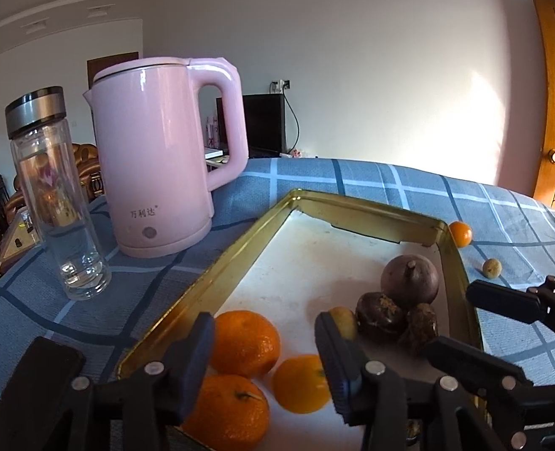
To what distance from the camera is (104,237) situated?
1.010ft

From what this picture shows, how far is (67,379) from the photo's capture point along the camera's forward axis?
4.71 inches

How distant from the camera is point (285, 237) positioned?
291 millimetres

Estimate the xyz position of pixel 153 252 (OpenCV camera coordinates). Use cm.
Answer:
(-14.5, 2.9, 27.5)

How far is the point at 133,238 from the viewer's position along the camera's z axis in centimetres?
26.7

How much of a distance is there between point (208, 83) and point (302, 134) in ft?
5.29

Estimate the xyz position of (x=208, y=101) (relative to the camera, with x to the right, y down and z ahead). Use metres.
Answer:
(-0.699, -1.313, 2.407)

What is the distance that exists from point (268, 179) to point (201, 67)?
20.1 cm

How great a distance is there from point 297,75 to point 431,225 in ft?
5.61

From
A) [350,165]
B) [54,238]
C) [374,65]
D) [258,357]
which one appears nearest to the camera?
[258,357]

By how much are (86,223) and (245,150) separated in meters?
0.20

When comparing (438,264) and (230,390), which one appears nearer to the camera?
(230,390)

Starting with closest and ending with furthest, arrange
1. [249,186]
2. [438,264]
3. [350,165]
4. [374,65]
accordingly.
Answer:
[438,264] < [249,186] < [350,165] < [374,65]

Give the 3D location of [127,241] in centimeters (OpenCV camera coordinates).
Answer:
(-17.9, 1.6, 27.2)

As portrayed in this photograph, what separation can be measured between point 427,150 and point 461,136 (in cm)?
22.6

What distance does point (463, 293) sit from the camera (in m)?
0.17

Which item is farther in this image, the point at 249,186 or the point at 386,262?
the point at 249,186

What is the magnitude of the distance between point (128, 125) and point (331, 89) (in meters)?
1.57

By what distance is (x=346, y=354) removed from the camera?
0.08 meters

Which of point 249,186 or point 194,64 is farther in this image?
point 249,186

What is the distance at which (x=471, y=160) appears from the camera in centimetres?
103.5

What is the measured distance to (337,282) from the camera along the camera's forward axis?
0.23 meters

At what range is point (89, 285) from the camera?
21.2cm
